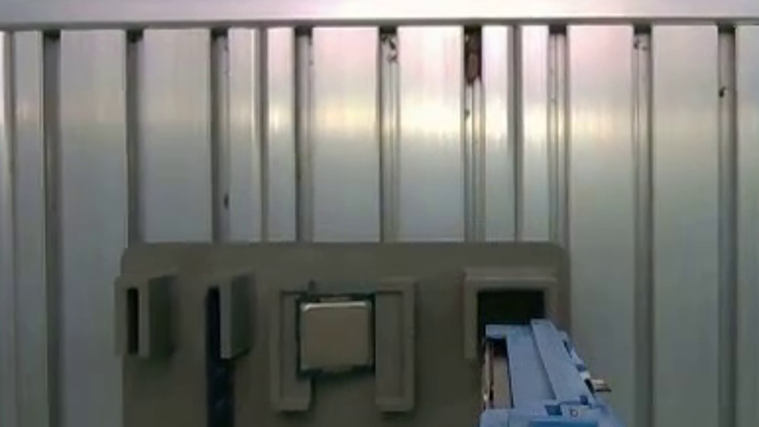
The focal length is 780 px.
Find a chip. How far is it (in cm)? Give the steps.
Position in the image: (335, 331)
Edge pixels: (334, 297), (337, 370)
Apparent size = sqrt((337 - 334)^2 + (370 - 297)^2) = 73 px
True size: about 3.3 cm
Depth = focal length * true size / apparent size = 780 * 3.3 / 73 = 35.3 cm
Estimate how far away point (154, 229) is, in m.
0.368
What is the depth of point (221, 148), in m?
0.373
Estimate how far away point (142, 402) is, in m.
0.360
